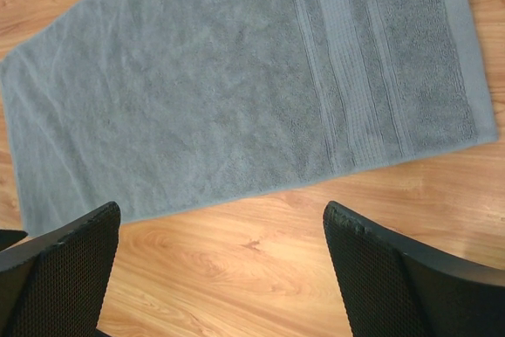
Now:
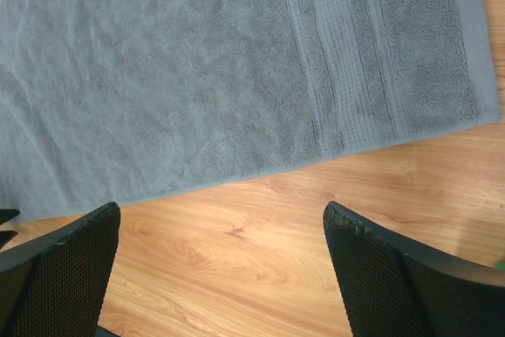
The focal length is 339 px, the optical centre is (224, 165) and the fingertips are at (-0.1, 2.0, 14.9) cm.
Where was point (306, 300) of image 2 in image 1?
[320, 311]
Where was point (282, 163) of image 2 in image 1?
[297, 179]
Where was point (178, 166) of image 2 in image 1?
[199, 182]
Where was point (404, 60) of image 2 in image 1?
[408, 86]
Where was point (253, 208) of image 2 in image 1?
[269, 221]
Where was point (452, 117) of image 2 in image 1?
[454, 137]
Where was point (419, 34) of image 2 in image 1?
[422, 64]
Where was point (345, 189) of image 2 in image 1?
[356, 203]
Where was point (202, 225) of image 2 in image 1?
[220, 238]
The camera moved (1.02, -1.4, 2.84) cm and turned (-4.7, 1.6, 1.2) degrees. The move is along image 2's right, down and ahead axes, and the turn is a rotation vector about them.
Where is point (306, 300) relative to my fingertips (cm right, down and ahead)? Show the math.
Match in image 1: (320, 311)
Lens distortion: small
Without the rotation = (320, 311) rotated by (4.7, -1.6, -1.2) degrees = (310, 276)
Shift in y = 276 - 300 = -24 px
Pixels from centre = 276 - 165 = 111 px
Depth = (focal length * move down - pixels from centre * move ahead) / shift = (339 * (-1.4) - 111 * 2.84) / (-24) = (-474.6 - 315.24) / (-24) = -789.84 / (-24) = 32.9 cm
Right of the camera ≈ 8.0 cm
Down from the camera ≈ 13.3 cm
Offset = (right, down, depth) - fingertips = (8.0, 13.3, 32.9) - (-0.1, 2.0, 14.9) = (8.1, 11.3, 18.0) cm
Is that point where the fingertips would close? no
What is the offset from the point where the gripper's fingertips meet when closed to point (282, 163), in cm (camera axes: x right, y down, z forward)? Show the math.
Match in image 1: (297, 179)
Lens distortion: small
Without the rotation = (297, 179) rotated by (4.7, -1.6, -1.2) degrees = (287, 150)
Shift in y = 150 - 163 = -13 px
Pixels from centre = 150 - 165 = -15 px
Depth = (focal length * move down - pixels from centre * move ahead) / shift = (339 * (-1.4) - (-15) * 2.84) / (-13) = (-474.6 - (-42.6)) / (-13) = -432 / (-13) = 33.2 cm
Right of the camera = (x - centre x) * depth / focal length = (282 - 224) * 33.2 / 339 = 5.7 cm
Down from the camera = (y - centre y) * depth / focal length = (163 - 165) * 33.2 / 339 = -0.2 cm
Offset = (right, down, depth) - fingertips = (5.7, -0.2, 33.2) - (-0.1, 2.0, 14.9) = (5.8, -2.2, 18.3) cm
Is that point where the fingertips would close? no
